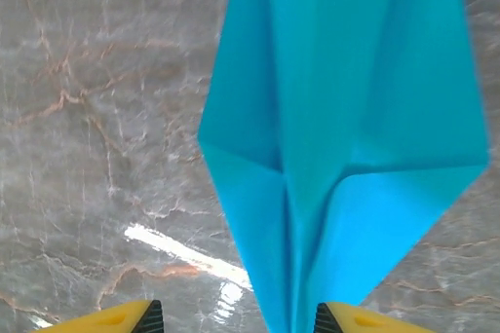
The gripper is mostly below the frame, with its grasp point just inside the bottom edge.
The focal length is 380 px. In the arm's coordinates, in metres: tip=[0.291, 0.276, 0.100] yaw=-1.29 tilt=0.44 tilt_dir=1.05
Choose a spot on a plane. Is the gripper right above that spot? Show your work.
Plane: pixel (341, 119)
Where the gripper would land: (290, 235)
Offset right in the image ≈ 0.019 m
Offset up in the image ≈ 0.048 m
Image right, in the arm's axes = (cos(yaw), sin(yaw)) = (cos(-1.29), sin(-1.29)) = (0.277, -0.961)
Image up, in the arm's axes = (-sin(yaw), cos(yaw)) = (0.961, 0.277)
Move = offset right × image right + offset up × image up = 0.019 × (0.277, -0.961) + 0.048 × (0.961, 0.277) = (0.051, -0.005) m
New position = tip + move = (0.291, 0.276) + (0.051, -0.005) = (0.342, 0.271) m
Length of the move = √(0.051² + (-0.005)²) = 0.051 m
Lined up (within 0.02 m)? 0.051 ≥ 0.02, so no
